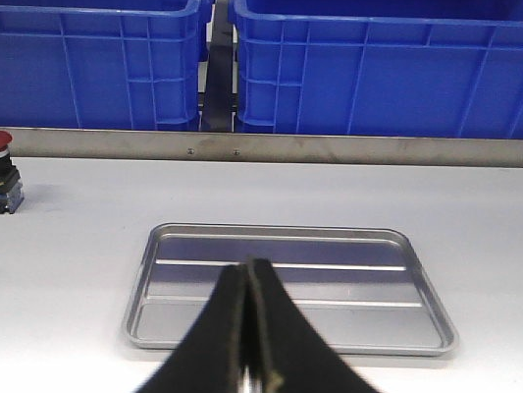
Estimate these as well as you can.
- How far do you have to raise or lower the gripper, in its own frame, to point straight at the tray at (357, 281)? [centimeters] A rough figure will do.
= 16 down
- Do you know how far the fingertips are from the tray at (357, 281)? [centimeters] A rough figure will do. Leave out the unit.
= 31
